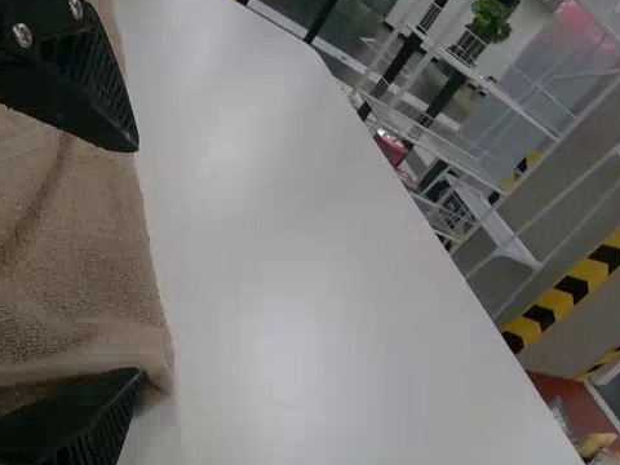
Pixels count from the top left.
Question: Looking at this photo, what's the depth of the surface at 178,16 (centimetres)? Answer in JSON.
Answer: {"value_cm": 73.2}

Question: Between the surface at 581,151 and the surface at 375,160, which is at greater depth? Answer in JSON.
Answer: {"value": "surface at 581,151"}

Question: What's the camera depth reading for the surface at 212,204 (centimetres)? Answer in JSON.
Answer: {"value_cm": 40.1}

Question: distance from camera to the surface at 257,186 (centimetres)? Answer in JSON.
Answer: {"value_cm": 46.7}

